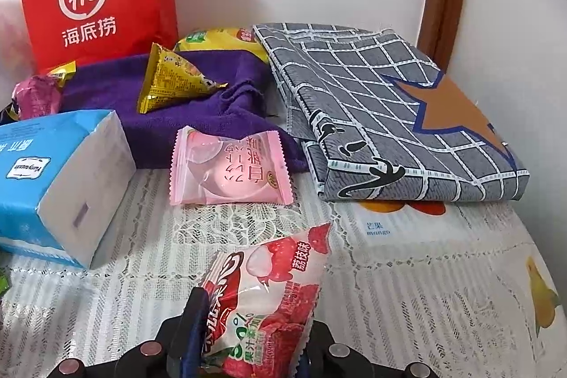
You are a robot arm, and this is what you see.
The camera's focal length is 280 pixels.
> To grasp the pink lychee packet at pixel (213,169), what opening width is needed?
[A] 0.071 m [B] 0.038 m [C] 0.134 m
B
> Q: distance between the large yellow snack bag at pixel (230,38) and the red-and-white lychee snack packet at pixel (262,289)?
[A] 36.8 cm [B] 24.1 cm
A
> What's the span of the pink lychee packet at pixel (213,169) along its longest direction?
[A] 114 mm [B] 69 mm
B
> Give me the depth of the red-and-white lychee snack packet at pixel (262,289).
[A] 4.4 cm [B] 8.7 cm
B
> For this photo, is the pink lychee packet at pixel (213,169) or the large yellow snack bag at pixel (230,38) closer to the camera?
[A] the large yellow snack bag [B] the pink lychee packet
B
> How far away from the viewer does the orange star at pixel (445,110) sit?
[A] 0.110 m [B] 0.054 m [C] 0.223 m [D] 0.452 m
C
